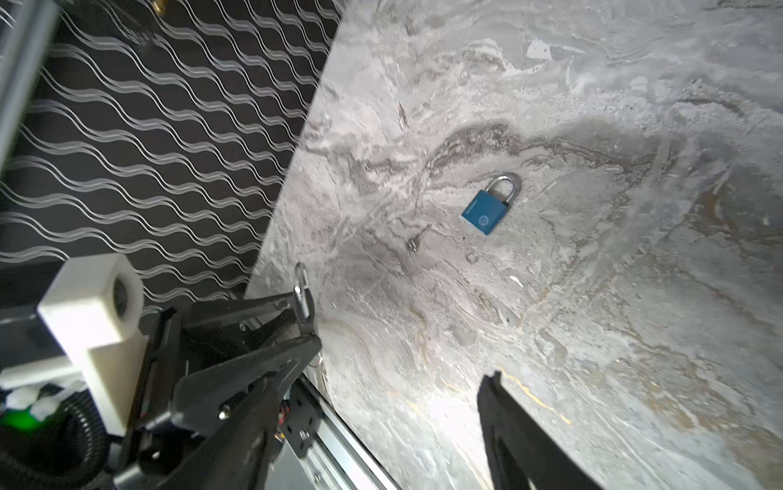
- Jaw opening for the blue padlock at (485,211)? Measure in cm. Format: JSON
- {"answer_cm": 3.6}
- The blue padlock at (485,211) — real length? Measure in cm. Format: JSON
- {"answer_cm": 6.3}
